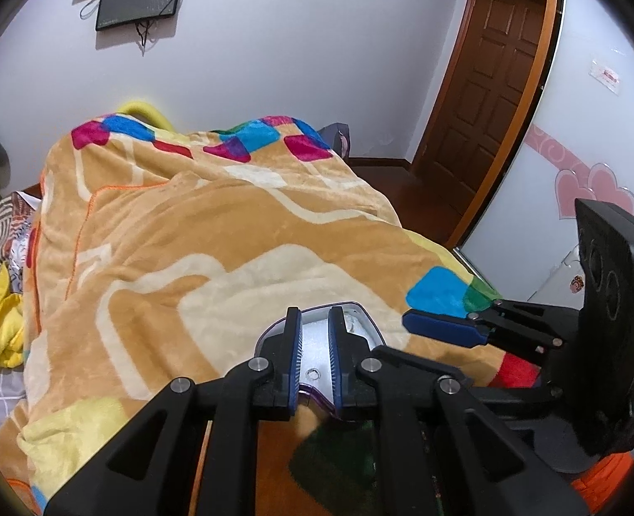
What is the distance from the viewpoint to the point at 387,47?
122.7 cm

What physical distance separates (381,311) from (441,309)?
0.247 ft

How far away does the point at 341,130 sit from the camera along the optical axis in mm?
1347

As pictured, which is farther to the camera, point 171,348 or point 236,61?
point 236,61

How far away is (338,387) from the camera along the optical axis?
0.07 meters

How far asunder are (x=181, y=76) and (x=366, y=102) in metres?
1.21

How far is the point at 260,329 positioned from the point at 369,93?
5.837ft

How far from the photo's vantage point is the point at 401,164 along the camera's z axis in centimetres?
214.0

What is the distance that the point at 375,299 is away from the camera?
0.849 feet

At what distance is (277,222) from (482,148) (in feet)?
5.97

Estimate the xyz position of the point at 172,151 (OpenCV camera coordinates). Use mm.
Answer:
(-303, -221, 440)

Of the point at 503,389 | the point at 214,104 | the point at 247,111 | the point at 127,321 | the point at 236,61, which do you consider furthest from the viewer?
the point at 247,111

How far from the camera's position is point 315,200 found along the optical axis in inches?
14.15

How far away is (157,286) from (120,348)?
0.07 meters

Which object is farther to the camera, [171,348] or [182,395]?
[171,348]

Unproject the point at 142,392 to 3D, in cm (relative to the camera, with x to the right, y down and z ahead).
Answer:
(-12.7, 9.9, 13.6)

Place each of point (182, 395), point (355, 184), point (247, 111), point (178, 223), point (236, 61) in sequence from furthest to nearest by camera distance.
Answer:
point (247, 111) → point (236, 61) → point (355, 184) → point (178, 223) → point (182, 395)

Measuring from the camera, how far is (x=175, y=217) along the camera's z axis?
0.828 feet

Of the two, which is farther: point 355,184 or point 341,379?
point 355,184

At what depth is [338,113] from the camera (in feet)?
4.93

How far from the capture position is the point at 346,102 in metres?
1.47

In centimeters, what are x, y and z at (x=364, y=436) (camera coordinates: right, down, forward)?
(3.5, 13.3, 15.6)

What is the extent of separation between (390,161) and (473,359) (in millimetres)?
2139
